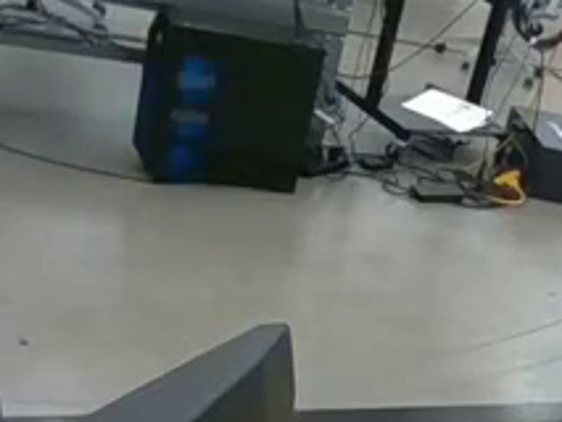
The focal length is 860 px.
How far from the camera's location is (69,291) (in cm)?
197.8

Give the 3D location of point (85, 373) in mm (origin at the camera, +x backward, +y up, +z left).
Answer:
(-1727, -307, 356)

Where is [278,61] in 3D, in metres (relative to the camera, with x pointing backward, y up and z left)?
(-2.367, 0.403, -0.002)

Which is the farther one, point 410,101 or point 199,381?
point 410,101

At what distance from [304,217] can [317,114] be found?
0.31 metres

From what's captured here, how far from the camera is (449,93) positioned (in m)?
3.40

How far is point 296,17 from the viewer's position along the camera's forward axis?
2.46 meters

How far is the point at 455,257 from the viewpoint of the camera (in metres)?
2.39

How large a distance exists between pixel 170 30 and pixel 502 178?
1185 millimetres

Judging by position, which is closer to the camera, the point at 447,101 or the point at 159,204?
the point at 159,204

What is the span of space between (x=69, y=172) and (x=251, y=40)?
62.8 cm

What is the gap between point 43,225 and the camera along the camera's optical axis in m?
2.23

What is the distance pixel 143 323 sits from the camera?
1.91 metres

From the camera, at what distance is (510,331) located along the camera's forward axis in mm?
2068

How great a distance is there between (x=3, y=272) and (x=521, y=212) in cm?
158.2

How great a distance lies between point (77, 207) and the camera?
2345 millimetres

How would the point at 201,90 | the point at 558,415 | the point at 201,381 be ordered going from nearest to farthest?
the point at 201,381 → the point at 558,415 → the point at 201,90

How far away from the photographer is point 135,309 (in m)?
1.95

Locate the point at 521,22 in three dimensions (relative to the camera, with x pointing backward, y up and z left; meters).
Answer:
(-2.959, 0.677, -0.854)

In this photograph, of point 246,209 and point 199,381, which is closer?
point 199,381

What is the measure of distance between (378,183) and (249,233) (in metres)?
0.61

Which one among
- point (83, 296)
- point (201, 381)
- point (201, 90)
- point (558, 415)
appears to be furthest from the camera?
point (201, 90)

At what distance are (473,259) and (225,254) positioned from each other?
0.71 meters
